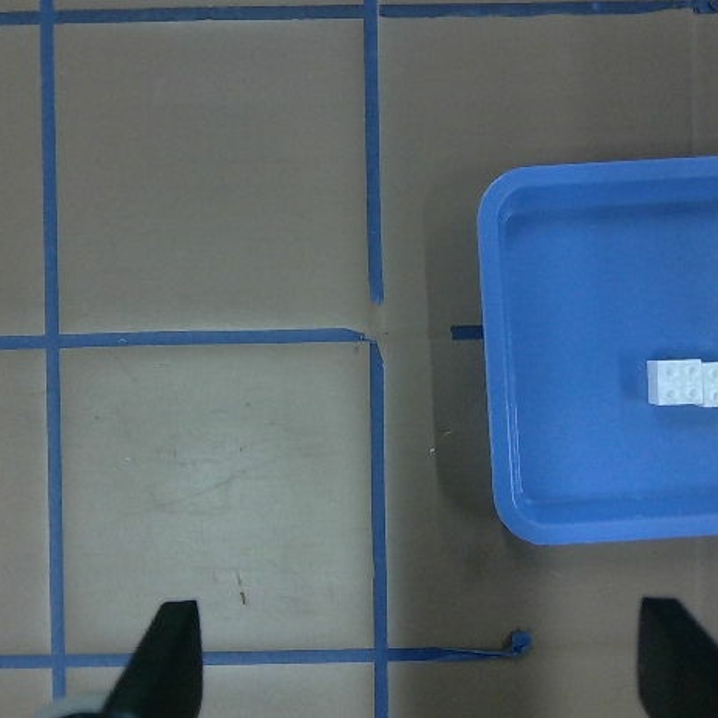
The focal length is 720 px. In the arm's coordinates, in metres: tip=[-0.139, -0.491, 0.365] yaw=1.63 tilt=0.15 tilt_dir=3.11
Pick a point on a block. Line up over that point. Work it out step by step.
Block: pixel (675, 378)
Spot straight below the gripper: (382, 444)
Gap right in the image ≈ 0.210 m
Gap up in the image ≈ 0.046 m
Image right, in the arm's axes = (cos(yaw), sin(yaw)) = (cos(1.63), sin(1.63)) = (-0.059, 0.998)
Image up, in the arm's axes = (-sin(yaw), cos(yaw)) = (-0.998, -0.059)
Move = gap right * image right + gap up * image up = 0.210 * (-0.059, 0.998) + 0.046 * (-0.998, -0.059) = (-0.058, 0.207) m
Target = tip + move = (-0.139, -0.491) + (-0.058, 0.207) = (-0.197, -0.284) m
Distance to move = sqrt((-0.058)^2 + 0.207^2) = 0.215 m
Lined up already (within 0.02 m)? 0.215 >= 0.02, so no
